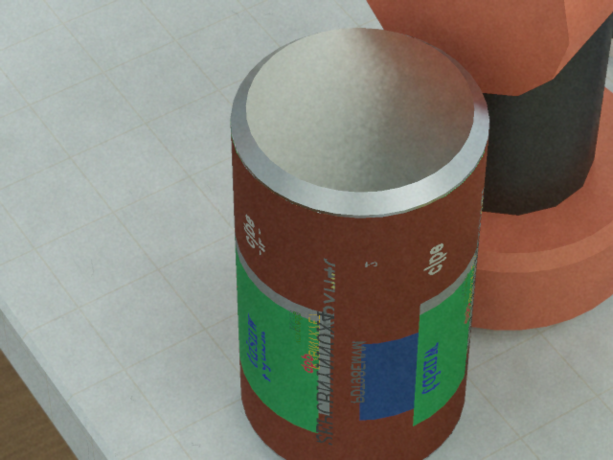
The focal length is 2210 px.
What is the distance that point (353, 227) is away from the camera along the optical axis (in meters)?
0.546

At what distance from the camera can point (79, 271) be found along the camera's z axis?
0.684 m

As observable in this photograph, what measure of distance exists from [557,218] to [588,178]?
0.063ft

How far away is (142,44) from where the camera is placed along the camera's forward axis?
0.750 m

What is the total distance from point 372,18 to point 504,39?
18.2cm

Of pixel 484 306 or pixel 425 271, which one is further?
pixel 484 306

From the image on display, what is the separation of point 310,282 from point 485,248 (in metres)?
0.094

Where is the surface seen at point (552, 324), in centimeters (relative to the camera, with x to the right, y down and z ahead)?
(7.4, 2.8, 66.5)

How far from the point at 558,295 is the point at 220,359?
0.102 m

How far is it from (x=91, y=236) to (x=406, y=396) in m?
0.138

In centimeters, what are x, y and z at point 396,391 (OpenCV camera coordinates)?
(2.4, 4.4, 59.9)

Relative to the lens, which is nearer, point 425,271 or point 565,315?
point 425,271

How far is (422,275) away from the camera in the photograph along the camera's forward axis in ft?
1.857

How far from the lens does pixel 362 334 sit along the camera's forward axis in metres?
0.578

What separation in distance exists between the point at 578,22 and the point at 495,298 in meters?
0.114

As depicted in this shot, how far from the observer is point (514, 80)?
1.930ft

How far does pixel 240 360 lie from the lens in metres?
0.630

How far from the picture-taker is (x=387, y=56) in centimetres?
57.3

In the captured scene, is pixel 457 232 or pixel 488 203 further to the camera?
pixel 488 203

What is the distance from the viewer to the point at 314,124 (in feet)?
1.827

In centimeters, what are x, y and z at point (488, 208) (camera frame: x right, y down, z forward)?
(5.4, -0.6, 65.2)
